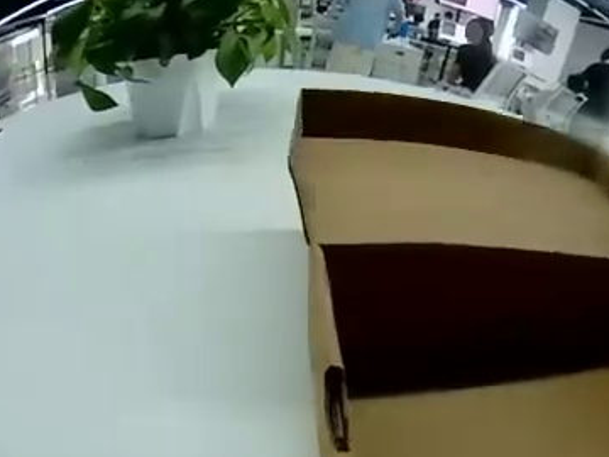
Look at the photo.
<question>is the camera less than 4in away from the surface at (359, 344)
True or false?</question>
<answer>False</answer>
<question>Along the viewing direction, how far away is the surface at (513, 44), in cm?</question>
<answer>Somewhere near 263.2cm.</answer>
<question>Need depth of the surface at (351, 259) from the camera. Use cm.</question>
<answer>Close to 15.0cm.</answer>
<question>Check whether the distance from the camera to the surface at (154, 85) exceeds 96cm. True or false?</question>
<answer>False</answer>
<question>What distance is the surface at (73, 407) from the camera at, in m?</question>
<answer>0.166m, roughly.</answer>
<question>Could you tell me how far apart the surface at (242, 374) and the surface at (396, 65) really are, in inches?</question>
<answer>About 113.4in apart.</answer>
